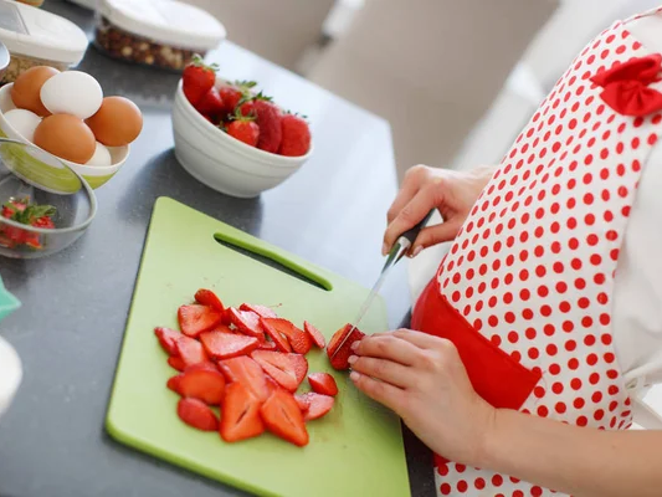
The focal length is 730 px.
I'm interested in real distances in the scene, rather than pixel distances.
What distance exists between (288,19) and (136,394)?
76.6 inches

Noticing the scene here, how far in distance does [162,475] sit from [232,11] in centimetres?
195

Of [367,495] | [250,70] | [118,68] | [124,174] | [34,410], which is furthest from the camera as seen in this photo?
[250,70]

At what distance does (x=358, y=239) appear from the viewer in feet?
4.42

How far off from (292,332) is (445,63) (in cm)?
177

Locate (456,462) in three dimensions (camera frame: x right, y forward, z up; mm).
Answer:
(155, 901, -266)

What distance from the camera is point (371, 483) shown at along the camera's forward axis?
2.68ft

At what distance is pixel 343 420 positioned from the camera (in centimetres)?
87

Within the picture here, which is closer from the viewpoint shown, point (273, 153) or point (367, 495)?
point (367, 495)

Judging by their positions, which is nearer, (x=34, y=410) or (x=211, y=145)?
(x=34, y=410)

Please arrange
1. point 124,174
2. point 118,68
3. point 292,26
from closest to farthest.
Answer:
point 124,174 → point 118,68 → point 292,26

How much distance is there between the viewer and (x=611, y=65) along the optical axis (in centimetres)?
91

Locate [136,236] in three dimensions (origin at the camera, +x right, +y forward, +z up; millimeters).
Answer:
(-257, 963, 16)

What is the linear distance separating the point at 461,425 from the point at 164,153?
26.5 inches

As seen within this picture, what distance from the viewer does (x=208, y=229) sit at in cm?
106

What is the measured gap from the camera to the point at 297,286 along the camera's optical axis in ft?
3.52

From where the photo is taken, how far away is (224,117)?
117 cm

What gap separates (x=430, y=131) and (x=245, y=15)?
2.45 ft

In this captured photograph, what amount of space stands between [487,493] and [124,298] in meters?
0.51

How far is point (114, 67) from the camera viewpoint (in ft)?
4.52

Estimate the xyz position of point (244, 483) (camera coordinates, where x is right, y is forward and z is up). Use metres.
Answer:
(-0.08, 0.71, -0.23)

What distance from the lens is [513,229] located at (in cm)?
91
